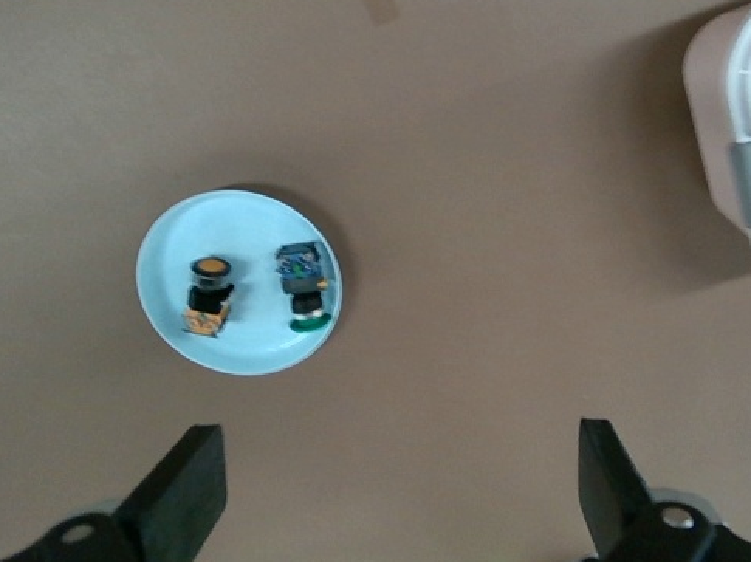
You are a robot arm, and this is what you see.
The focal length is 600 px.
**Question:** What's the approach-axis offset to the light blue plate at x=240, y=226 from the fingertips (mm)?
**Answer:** 386

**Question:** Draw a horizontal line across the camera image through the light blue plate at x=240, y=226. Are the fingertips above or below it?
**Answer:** below

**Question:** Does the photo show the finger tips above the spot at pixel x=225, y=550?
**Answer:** yes

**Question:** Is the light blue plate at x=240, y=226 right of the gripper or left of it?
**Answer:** left

